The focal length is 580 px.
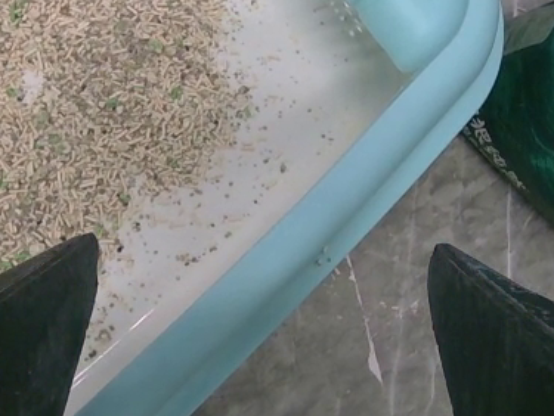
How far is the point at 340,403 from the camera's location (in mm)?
354

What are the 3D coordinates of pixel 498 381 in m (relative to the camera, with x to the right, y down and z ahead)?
(0.038, 0.030, 0.100)

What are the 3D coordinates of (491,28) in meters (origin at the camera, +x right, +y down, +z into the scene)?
(0.108, -0.091, 0.286)

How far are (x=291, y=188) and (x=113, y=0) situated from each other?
15.5cm

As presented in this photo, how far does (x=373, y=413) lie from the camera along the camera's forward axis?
0.359m

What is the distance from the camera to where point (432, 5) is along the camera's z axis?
28.4 centimetres

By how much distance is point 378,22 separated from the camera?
29.4 cm

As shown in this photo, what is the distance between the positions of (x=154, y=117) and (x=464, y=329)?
0.252m

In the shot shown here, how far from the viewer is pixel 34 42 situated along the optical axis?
1.062 feet

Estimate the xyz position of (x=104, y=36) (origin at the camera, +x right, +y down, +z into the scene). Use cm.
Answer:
(-10.0, -10.0, 33.1)

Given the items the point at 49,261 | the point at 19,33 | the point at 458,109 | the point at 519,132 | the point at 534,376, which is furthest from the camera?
the point at 519,132

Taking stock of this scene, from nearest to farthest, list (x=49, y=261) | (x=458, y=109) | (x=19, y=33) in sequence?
(x=49, y=261)
(x=458, y=109)
(x=19, y=33)

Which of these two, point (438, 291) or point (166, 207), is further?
point (166, 207)

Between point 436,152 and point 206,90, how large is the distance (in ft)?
0.470

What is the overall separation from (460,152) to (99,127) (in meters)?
0.243

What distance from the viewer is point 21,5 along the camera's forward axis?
0.323 m

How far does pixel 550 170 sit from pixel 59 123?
288 millimetres

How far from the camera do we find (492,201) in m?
0.407

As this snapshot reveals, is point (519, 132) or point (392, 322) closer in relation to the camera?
point (519, 132)

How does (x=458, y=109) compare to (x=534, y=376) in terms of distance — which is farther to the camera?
(x=458, y=109)

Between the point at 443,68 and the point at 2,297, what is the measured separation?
0.736 ft

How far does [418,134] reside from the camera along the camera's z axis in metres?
0.265

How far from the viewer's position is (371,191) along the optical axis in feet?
0.793
